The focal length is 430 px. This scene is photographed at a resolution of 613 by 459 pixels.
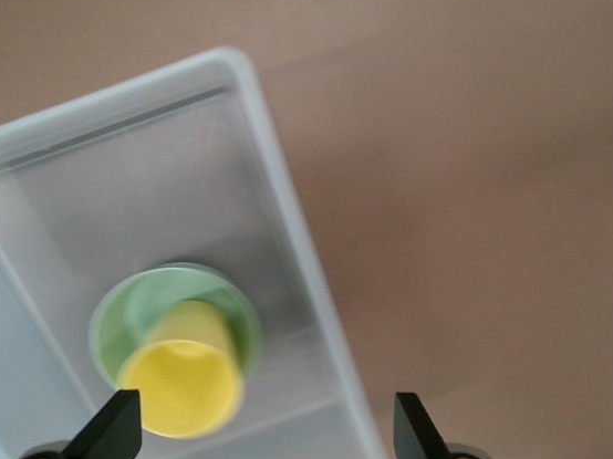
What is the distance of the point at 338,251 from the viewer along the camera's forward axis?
1.206 feet

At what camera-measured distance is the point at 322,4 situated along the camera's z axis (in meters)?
0.314

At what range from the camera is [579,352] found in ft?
1.412

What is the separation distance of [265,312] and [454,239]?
0.178m

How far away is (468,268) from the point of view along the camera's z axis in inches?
15.30

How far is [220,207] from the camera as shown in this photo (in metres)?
0.344

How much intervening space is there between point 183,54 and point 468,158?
24.0 centimetres

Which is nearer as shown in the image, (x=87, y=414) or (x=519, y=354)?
(x=87, y=414)

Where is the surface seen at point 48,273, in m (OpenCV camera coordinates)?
(-0.211, 0.036, 0.341)

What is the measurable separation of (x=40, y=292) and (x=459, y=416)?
1.346ft

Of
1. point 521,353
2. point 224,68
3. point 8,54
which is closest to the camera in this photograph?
point 224,68

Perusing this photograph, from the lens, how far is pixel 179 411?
0.925 ft

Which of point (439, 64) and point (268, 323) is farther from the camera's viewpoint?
point (268, 323)

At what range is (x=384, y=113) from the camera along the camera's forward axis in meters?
0.341

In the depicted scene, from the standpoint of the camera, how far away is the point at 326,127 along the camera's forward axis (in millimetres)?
338

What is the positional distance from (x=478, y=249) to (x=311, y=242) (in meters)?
0.151

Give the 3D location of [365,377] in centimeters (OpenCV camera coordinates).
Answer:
(5.6, 14.1, 40.6)
